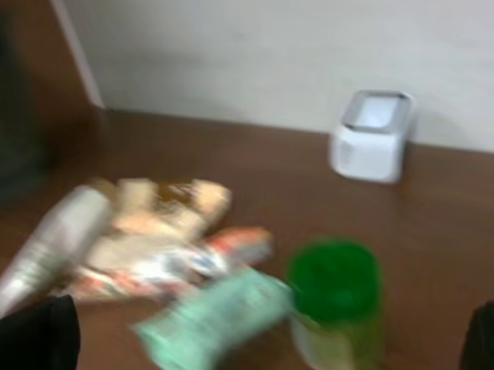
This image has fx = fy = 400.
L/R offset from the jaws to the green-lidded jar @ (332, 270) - Right: 5 centimeters.
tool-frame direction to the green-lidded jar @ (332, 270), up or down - Down.
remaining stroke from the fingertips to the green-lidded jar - 16 centimeters.
